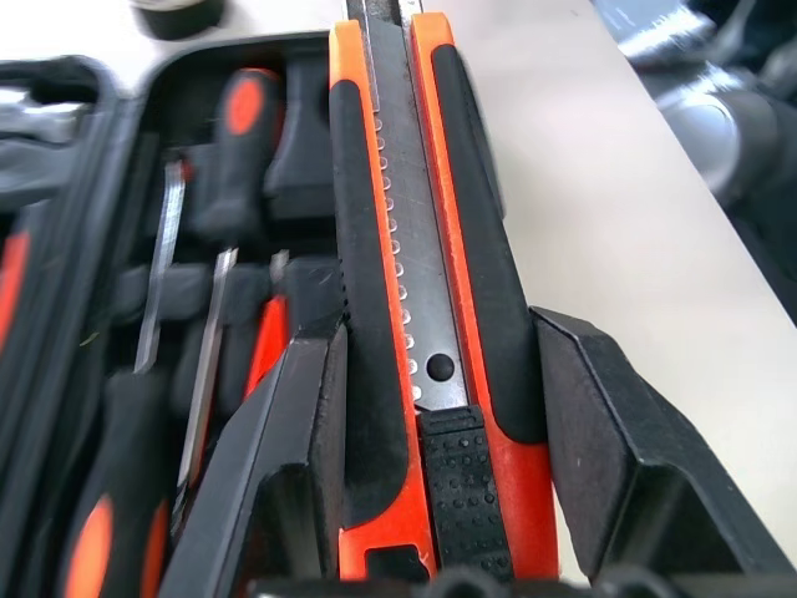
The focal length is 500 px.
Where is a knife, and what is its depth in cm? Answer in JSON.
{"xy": [419, 273], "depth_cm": 10.6}
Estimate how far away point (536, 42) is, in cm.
25.1
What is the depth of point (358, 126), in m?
0.119
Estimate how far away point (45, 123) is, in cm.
20.9
